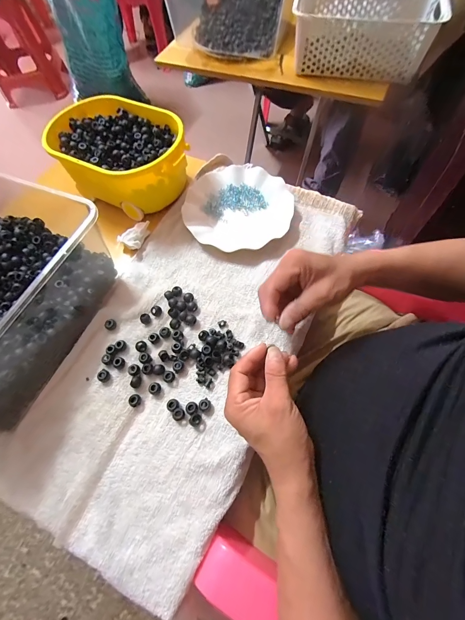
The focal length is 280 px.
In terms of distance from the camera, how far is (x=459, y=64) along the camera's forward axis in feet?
2.082

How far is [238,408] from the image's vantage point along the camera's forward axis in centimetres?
28.8

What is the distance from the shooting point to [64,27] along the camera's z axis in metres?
1.170

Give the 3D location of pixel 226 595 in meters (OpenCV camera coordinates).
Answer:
(-0.006, 0.293, 0.292)

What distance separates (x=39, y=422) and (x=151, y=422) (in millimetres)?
148

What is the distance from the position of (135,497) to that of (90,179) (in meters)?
0.462

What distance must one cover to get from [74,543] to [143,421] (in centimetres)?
13.9

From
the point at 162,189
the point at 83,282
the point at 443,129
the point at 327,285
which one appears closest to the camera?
the point at 327,285

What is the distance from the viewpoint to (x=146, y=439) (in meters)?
0.352

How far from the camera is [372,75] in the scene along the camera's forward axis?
661 mm

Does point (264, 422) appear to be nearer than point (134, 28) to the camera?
Yes

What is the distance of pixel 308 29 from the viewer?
1.969 ft

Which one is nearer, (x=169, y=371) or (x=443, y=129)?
(x=169, y=371)

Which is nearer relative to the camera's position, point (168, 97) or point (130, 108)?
point (130, 108)

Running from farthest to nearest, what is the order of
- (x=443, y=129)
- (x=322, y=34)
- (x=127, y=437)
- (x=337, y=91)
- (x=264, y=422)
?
1. (x=443, y=129)
2. (x=337, y=91)
3. (x=322, y=34)
4. (x=127, y=437)
5. (x=264, y=422)

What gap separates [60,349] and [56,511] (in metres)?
0.190

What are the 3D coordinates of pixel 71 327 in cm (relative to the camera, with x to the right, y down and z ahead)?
(-21.9, 2.4, 38.8)

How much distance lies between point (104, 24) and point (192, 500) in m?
1.726

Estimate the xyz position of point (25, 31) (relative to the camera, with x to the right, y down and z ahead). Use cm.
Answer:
(-104.0, -140.1, 143.1)

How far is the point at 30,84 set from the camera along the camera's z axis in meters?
1.604

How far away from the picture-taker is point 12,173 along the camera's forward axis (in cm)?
188.5

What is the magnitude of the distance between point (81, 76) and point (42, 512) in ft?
5.635

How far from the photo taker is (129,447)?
13.77 inches
